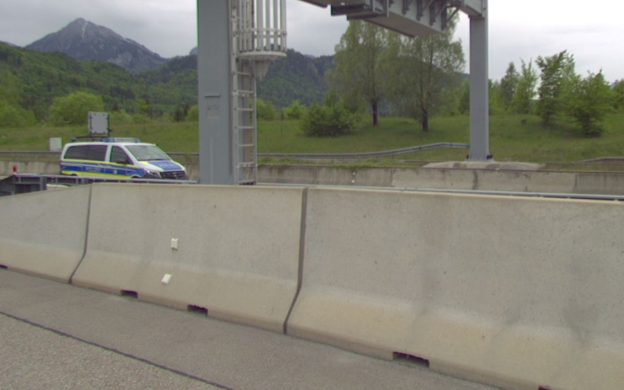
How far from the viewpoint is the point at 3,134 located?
7920 centimetres

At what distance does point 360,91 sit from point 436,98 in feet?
29.6

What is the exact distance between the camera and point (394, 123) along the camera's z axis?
60.1 metres

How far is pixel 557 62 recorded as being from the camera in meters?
49.5

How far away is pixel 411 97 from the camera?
48479mm

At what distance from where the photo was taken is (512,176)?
21.1 metres

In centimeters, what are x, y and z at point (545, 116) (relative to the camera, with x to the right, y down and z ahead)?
(2041, -664, 5037)

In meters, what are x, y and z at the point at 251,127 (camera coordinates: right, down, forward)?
(-0.96, -1.07, 9.78)

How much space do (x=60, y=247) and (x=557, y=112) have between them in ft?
160

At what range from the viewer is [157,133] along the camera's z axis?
225 feet

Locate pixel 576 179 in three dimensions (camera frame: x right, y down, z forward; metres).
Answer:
(9.11, -0.48, 19.93)

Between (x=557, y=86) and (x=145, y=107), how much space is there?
43.7 metres

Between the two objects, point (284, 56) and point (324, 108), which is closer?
point (284, 56)

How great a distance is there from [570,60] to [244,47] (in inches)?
2302

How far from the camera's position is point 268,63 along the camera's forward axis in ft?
31.7

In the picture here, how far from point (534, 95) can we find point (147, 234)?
59026 mm

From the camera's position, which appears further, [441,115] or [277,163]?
[441,115]

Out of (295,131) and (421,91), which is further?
(295,131)

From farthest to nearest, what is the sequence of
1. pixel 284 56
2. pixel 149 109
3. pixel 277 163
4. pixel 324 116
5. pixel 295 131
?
1. pixel 149 109
2. pixel 295 131
3. pixel 324 116
4. pixel 277 163
5. pixel 284 56

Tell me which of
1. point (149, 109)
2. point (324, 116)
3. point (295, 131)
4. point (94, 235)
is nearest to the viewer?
point (94, 235)

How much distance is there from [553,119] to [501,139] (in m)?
6.48

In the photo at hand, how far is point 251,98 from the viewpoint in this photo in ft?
31.9

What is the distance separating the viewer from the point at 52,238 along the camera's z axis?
7918 millimetres
